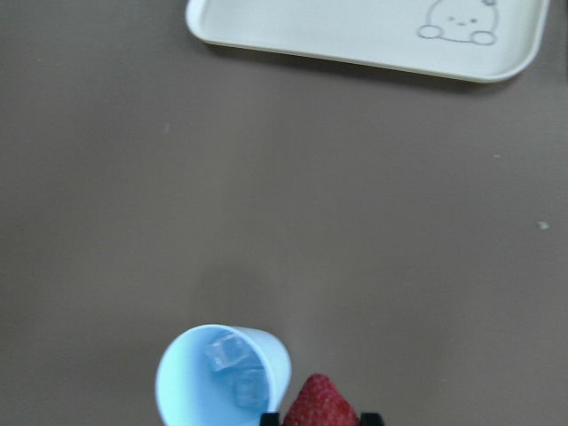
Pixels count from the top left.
Of the two, point column 50, row 102 and point column 161, row 314, which is closest to the camera? Reply in plain English.
From the camera's viewpoint, the closer of point column 50, row 102 and point column 161, row 314 is point column 161, row 314.
What's the camera's distance to point column 537, row 199? Reply in plain English.
Measured from the camera, point column 537, row 199 is 294 mm away.
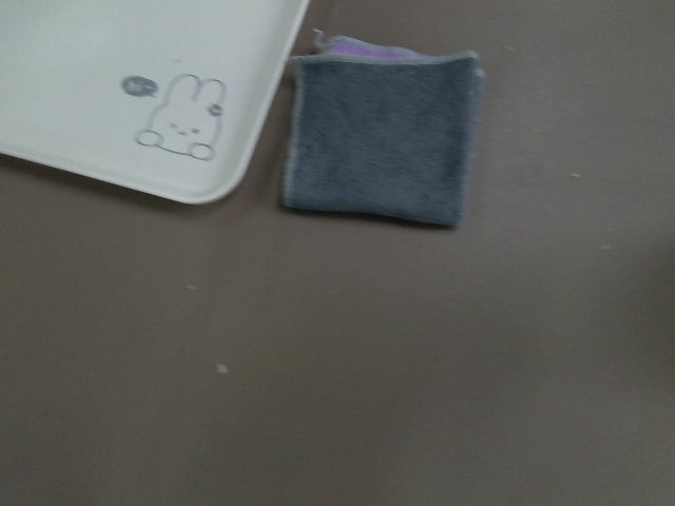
What's the camera's distance to point column 262, row 391? Reply in plain English.
Measured from the camera, point column 262, row 391 is 311 mm away.
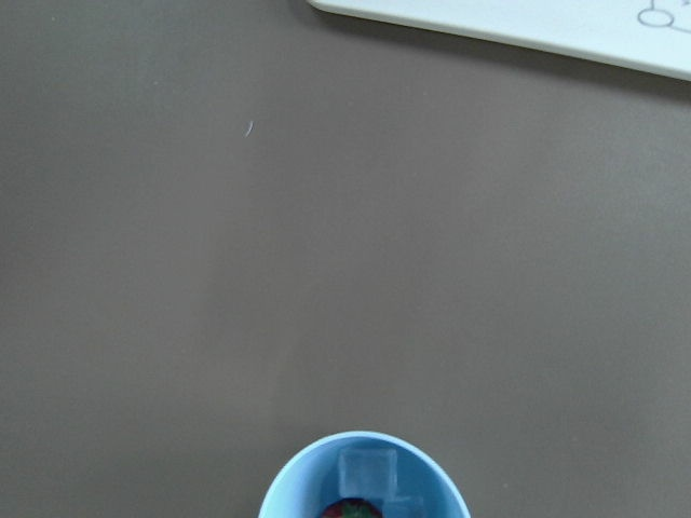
What's the camera's distance to point column 450, row 150? Reply in plain English.
Measured from the camera, point column 450, row 150 is 297 mm away.
